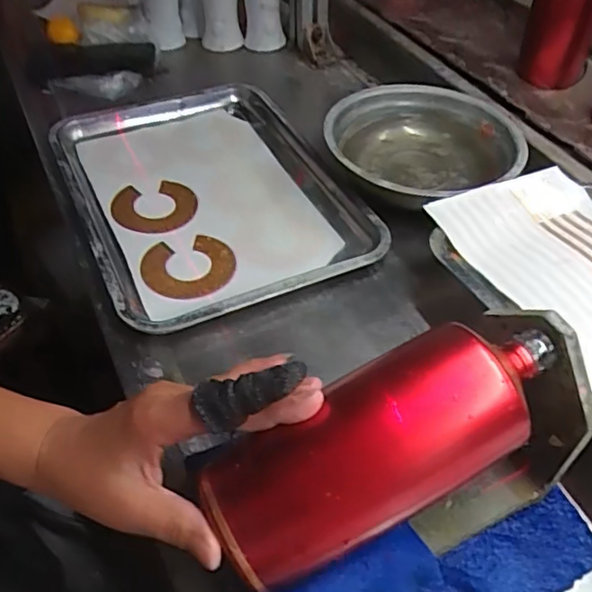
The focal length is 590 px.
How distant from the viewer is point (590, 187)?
1.847ft

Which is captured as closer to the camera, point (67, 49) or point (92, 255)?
point (92, 255)

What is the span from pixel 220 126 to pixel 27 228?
86.1 centimetres

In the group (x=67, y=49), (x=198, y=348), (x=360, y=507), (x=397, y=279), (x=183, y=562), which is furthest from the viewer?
(x=67, y=49)

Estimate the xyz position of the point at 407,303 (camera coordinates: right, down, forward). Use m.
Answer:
(0.102, 0.007, 0.545)

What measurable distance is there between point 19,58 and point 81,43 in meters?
0.091

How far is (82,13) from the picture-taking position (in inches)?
35.40

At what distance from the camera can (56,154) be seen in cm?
64.7

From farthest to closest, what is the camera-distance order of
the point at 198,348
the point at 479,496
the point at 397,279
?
1. the point at 397,279
2. the point at 198,348
3. the point at 479,496

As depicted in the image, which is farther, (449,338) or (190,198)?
(190,198)

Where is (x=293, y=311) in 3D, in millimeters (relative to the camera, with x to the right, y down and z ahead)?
(-2, 14, 514)

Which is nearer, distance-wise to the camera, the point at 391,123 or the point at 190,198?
the point at 190,198

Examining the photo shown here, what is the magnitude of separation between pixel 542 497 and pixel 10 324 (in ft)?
1.928

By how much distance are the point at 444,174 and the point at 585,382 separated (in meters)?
0.353

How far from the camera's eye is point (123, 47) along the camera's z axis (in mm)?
889

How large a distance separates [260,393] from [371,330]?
0.225 meters

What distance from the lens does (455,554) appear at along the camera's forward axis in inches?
14.51

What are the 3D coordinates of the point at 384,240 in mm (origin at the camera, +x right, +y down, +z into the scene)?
(82, -51, 549)

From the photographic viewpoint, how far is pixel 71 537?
49.6cm

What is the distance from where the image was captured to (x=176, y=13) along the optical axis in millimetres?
903

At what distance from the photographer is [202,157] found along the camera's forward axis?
67.2 cm

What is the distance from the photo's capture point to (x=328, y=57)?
0.915 m

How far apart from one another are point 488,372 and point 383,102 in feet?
1.539
